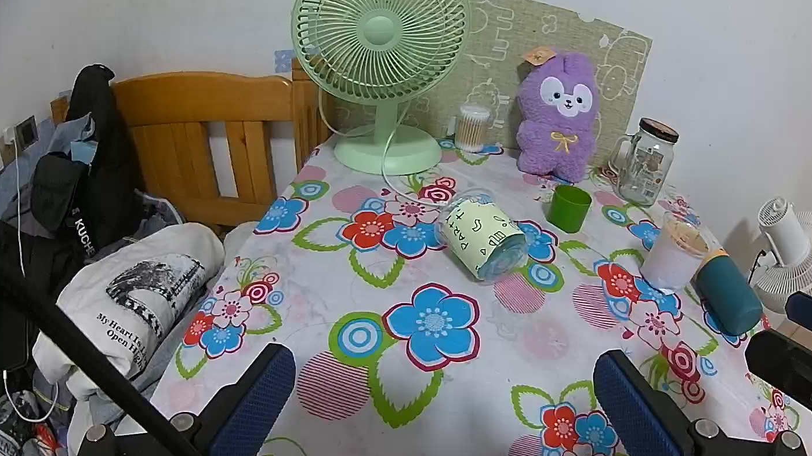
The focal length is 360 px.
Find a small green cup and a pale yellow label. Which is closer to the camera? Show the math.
Small green cup: pixel (570, 205), depth ≈ 42.6 cm
Pale yellow label: pixel (473, 229), depth ≈ 33.2 cm
Comparison: 33.2 < 42.6
Closer: pale yellow label
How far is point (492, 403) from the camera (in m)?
0.253
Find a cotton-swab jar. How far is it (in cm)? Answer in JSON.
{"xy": [473, 119], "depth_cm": 57.8}
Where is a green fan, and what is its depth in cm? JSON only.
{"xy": [380, 19], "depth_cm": 33.5}
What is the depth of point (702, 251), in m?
0.341
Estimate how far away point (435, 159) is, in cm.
55.9
